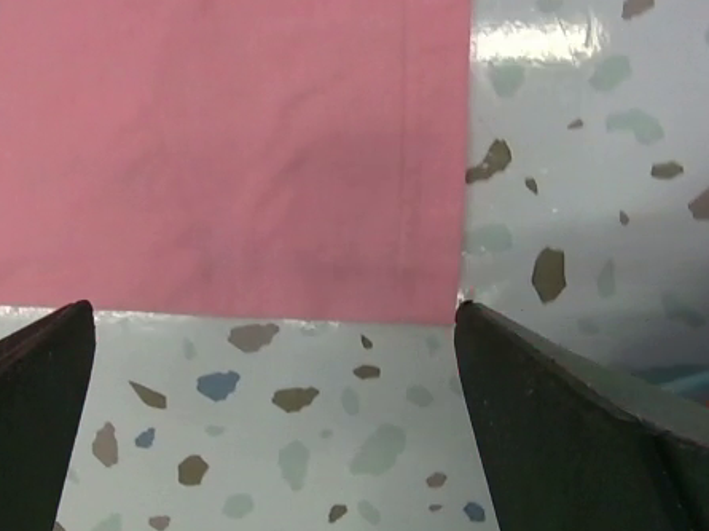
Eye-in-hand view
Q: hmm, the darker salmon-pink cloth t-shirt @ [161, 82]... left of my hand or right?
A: Left
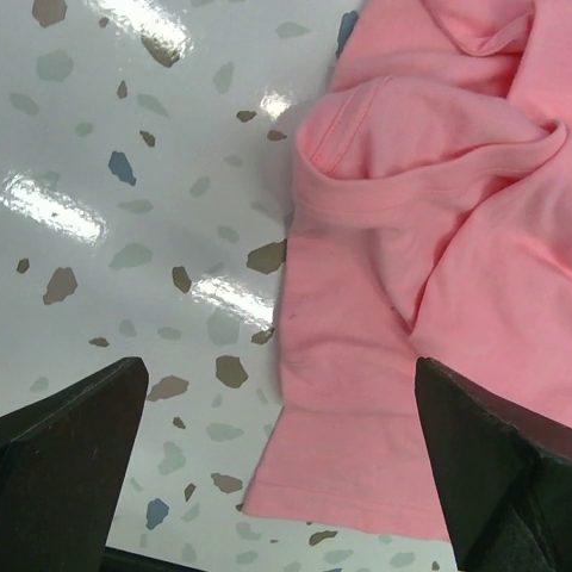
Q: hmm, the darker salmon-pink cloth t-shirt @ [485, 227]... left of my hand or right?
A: Right
